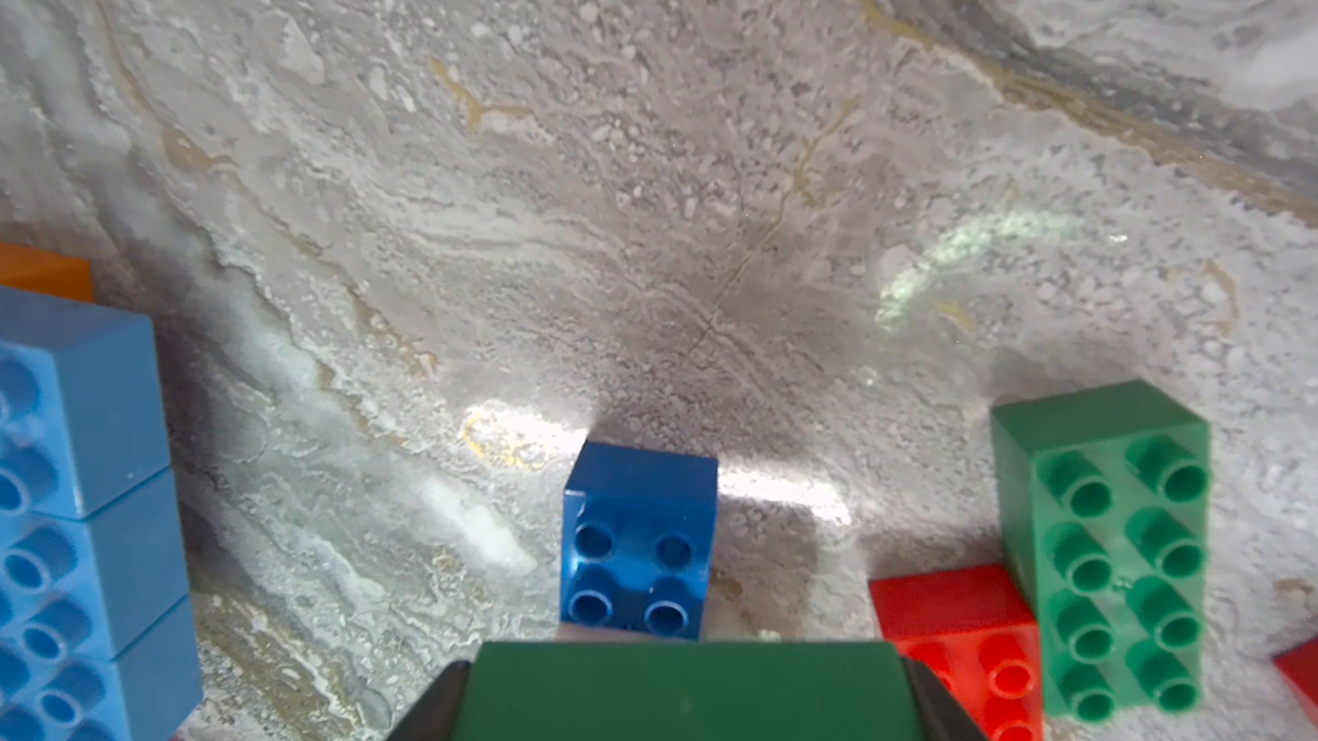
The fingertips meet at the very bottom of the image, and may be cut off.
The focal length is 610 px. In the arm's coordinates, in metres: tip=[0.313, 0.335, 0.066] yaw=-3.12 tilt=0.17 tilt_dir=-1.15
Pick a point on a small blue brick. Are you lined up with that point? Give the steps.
Small blue brick: pixel (639, 496)
Going straight down, the gripper lands at: (683, 698)
Gap right in the image ≈ -0.012 m
Gap up in the image ≈ 0.013 m
Image right, in the arm's axes = (cos(yaw), sin(yaw)) = (cos(-3.12), sin(-3.12)) = (-1.000, -0.022)
Image up, in the arm's axes = (-sin(yaw), cos(yaw)) = (0.022, -1.000)
Move = gap right × image right + gap up × image up = -0.012 × (-1.000, -0.022) + 0.013 × (0.022, -1.000) = (0.012, -0.013) m
Target = tip + move = (0.313, 0.335) + (0.012, -0.013) = (0.325, 0.322) m
Distance to move = √(0.012² + (-0.013)²) = 0.018 m
Lined up (within 0.02 m)? 0.018 < 0.02, so yes
